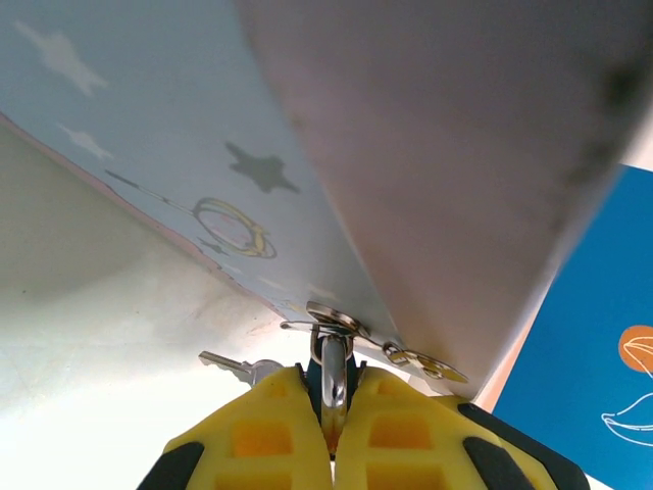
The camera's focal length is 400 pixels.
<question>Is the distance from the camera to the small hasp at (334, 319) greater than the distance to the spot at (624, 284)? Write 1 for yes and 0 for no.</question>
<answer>0</answer>
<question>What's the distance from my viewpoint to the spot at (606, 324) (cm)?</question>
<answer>roughly 55.0 cm</answer>
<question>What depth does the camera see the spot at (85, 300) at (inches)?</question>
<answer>roughly 3.8 in</answer>
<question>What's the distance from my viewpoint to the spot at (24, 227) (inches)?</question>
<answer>roughly 3.1 in</answer>
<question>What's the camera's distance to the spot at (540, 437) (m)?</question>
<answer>roughly 0.570 m</answer>
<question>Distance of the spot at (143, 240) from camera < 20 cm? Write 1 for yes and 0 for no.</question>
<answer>1</answer>
